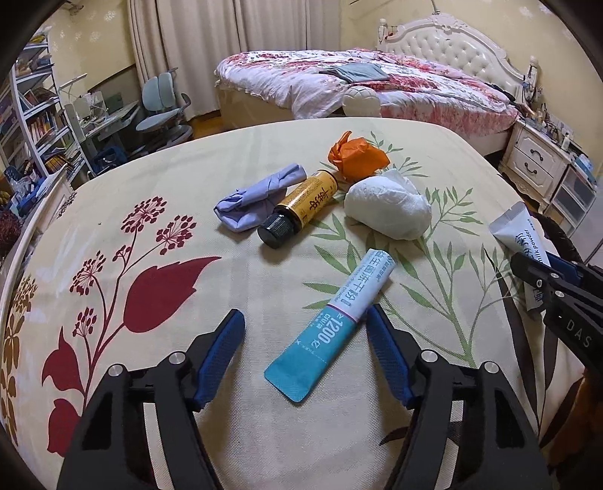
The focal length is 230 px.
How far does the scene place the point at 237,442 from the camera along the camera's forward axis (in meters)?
0.08

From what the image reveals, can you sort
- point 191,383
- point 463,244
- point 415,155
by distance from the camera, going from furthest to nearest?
point 415,155 → point 463,244 → point 191,383

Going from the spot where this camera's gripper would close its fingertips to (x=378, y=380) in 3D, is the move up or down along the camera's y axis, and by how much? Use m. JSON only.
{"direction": "down", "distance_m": 0.028}

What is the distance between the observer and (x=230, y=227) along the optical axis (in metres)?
0.16

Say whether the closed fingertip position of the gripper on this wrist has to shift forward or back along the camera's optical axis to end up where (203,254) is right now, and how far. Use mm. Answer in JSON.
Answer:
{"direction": "forward", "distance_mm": 23}

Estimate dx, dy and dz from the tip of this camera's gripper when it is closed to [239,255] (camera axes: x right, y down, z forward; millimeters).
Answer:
(-42, -33, 21)

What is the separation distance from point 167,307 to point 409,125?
38.0 cm

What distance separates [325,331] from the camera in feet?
0.35

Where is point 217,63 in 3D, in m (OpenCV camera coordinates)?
(-0.920, -2.049, 1.743)

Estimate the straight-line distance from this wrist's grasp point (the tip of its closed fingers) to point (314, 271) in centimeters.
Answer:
2.6

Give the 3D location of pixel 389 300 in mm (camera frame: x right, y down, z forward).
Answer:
(50, 27, 124)

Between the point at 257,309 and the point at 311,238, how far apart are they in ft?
0.20

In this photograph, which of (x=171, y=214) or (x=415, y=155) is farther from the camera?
(x=415, y=155)

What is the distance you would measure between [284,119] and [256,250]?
66.4cm

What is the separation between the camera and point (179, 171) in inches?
9.36

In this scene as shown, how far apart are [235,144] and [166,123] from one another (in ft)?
6.61

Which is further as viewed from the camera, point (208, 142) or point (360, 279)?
point (208, 142)

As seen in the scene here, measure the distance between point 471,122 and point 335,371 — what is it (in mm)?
1179

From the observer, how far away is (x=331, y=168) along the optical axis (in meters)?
0.21

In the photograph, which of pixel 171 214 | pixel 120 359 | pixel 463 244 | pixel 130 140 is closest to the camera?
pixel 120 359

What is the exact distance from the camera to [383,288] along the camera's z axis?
130mm

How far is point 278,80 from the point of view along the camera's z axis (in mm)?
640

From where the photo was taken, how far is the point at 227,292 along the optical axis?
0.13m

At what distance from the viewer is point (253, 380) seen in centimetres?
10.2

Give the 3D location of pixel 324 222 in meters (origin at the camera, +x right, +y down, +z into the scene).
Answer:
(0.015, -0.022, 0.165)

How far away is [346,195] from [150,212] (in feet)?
0.61

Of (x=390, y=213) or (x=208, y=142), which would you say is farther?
(x=208, y=142)
